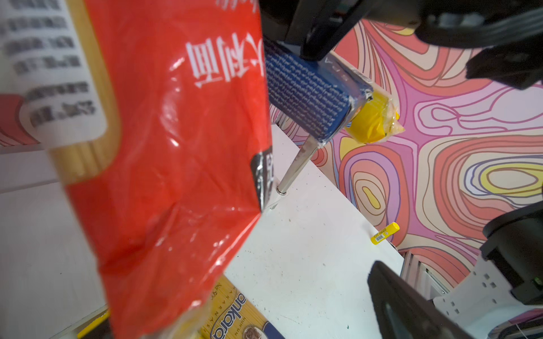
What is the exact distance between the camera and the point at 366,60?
2.161 ft

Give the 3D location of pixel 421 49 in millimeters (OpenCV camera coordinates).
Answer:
(434, -320, 557)

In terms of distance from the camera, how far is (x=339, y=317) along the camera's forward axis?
0.418m

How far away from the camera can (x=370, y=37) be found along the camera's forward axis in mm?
637

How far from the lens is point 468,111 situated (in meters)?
0.520

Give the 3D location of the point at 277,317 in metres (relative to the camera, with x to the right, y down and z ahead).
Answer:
(0.007, 0.271, 0.363)

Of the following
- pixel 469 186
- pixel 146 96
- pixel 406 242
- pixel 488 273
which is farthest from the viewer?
pixel 406 242

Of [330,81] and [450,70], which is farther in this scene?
[450,70]

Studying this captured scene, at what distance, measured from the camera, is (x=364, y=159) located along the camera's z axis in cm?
73.1

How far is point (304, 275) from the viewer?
0.445 m

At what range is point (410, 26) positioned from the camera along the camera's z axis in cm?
8.3

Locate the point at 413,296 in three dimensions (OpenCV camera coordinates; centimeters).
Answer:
(5.1, 4.4, 6.9)

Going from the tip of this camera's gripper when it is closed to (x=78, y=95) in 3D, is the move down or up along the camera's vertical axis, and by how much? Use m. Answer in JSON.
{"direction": "up", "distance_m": 0.067}

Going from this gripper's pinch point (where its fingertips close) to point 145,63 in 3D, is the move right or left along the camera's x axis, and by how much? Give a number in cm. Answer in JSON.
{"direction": "left", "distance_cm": 3.3}

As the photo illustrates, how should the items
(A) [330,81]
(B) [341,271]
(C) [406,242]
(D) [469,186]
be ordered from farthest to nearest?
(C) [406,242]
(D) [469,186]
(B) [341,271]
(A) [330,81]

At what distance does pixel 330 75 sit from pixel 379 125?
0.082 m

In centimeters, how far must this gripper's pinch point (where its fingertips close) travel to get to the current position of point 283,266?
38.3

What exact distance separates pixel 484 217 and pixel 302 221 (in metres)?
0.521

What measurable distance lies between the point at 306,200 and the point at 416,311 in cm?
56.9

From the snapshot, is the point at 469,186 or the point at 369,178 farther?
the point at 369,178

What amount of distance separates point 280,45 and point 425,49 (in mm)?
669

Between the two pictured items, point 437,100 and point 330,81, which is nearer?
point 330,81

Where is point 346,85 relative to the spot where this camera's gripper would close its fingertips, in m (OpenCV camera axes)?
(0.043, -0.095, 0.017)

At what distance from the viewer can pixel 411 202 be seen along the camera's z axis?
0.656 metres

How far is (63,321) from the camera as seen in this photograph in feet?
0.685

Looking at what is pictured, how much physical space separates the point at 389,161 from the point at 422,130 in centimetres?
13.2

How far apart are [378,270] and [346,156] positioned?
73.8cm
